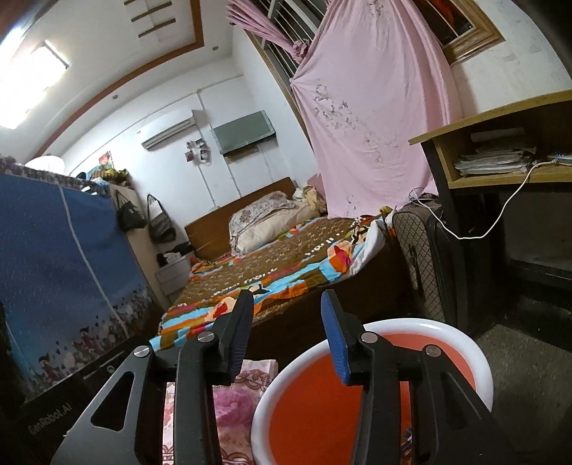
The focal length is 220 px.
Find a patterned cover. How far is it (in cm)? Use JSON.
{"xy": [275, 200], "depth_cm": 218.6}
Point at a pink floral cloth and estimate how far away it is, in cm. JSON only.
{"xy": [255, 378], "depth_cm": 27.3}
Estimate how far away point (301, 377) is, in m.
0.271
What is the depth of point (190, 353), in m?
0.067
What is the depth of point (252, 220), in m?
2.172
